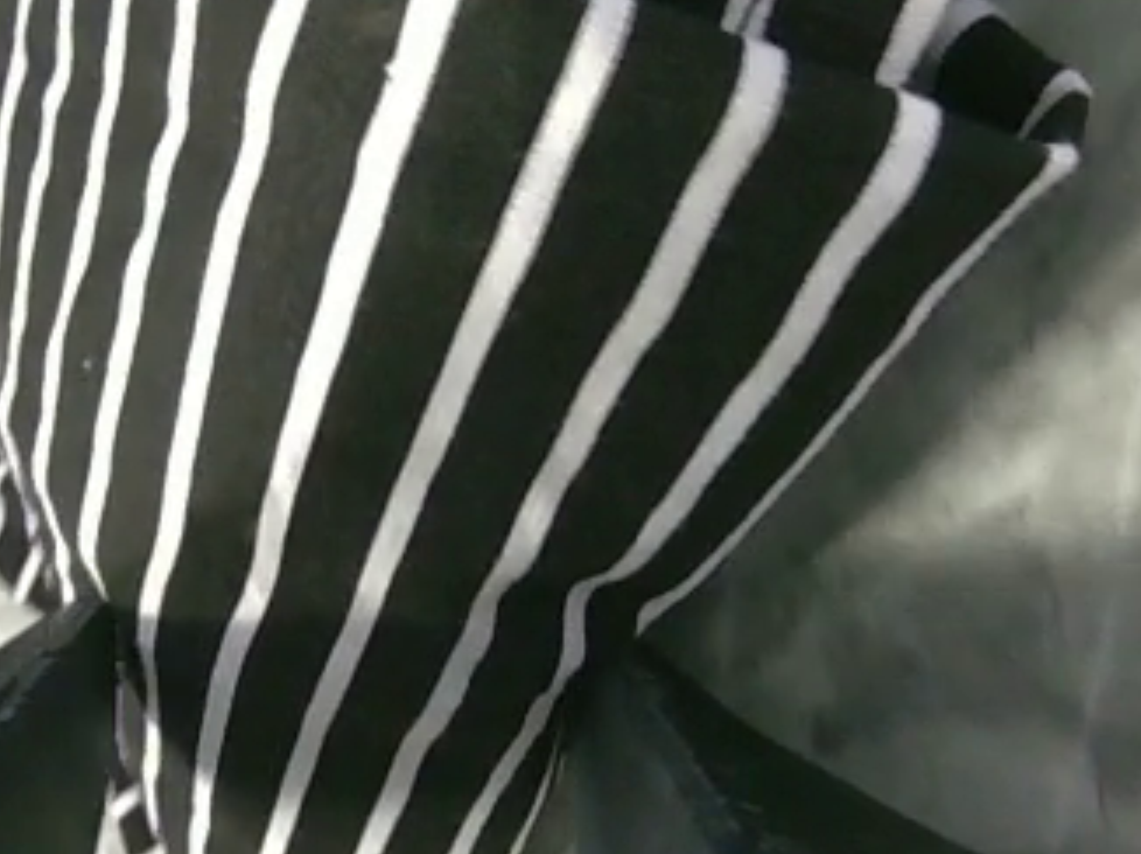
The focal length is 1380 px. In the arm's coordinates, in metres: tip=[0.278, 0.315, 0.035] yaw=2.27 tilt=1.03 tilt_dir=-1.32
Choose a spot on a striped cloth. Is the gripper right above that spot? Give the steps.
Striped cloth: pixel (453, 103)
Going straight down, the gripper lands at: (335, 643)
Gap right in the picture ≈ 0.036 m
Gap up in the picture ≈ 0.066 m
Picture right, in the arm's axes = (cos(yaw), sin(yaw)) = (cos(2.27), sin(2.27)) = (-0.644, 0.765)
Picture up, in the arm's axes = (-sin(yaw), cos(yaw)) = (-0.765, -0.644)
Move = gap right × picture right + gap up × picture up = 0.036 × (-0.644, 0.765) + 0.066 × (-0.765, -0.644) = (-0.074, -0.015) m
Goal = tip + move = (0.278, 0.315) + (-0.074, -0.015) = (0.204, 0.300) m
Length of the move = √((-0.074)² + (-0.015)²) = 0.076 m
Lined up (within 0.02 m)? 0.076 ≥ 0.02, so no
